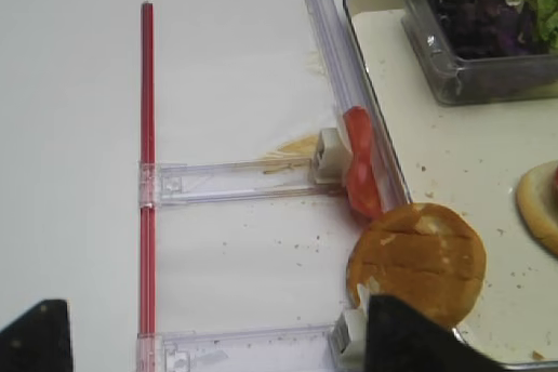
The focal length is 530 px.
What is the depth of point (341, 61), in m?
0.479
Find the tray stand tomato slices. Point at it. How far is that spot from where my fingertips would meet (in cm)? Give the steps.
Where the fingertips would meet: pixel (219, 334), depth ≈ 12.1 cm
Tray stand tomato slices: pixel (360, 172), depth ≈ 35.6 cm
Forward = object depth - fingertip depth = 35.6 - 12.1 = 23.5 cm
Right of the fingertips ≈ 9.6 cm
Down from the fingertips ≈ -5.5 cm
Straight-line distance = sqrt(forward^2 + right^2 + down^2) = sqrt(23.5^2 + 9.6^2 + (-5.5)^2) = 26.0 cm
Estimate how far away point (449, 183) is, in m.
0.399
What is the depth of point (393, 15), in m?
0.510
